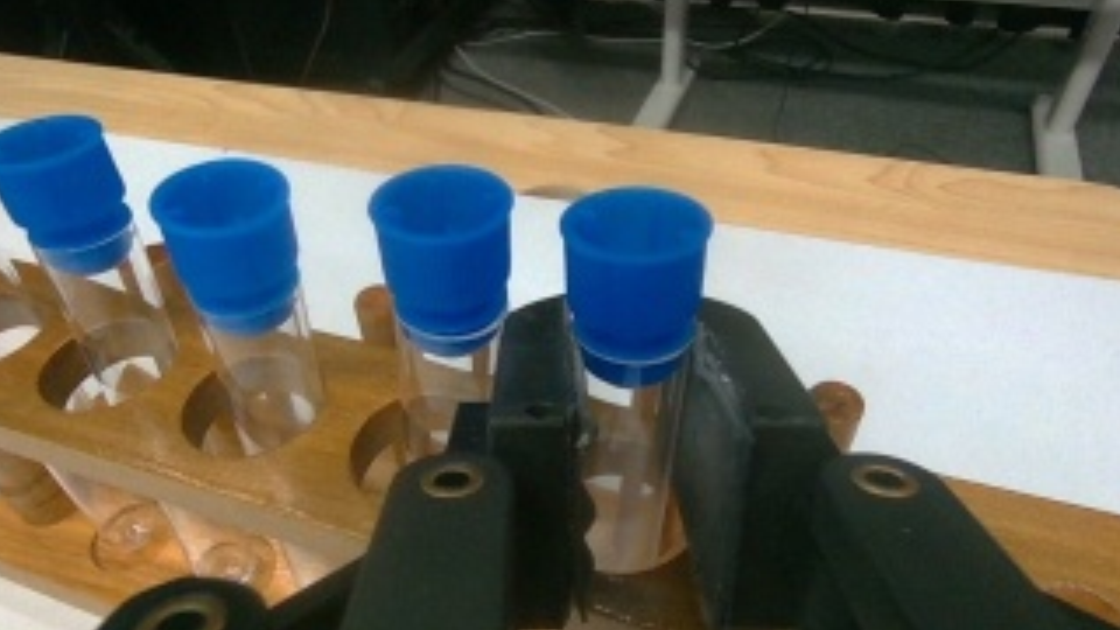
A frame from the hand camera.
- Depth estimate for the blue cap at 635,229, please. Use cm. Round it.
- Seen from the camera, the blue cap at 635,229 lies at a depth of 7 cm.
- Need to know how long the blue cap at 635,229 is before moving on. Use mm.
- A ruler laid along the blue cap at 635,229 would read about 19 mm.
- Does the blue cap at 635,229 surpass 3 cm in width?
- No.
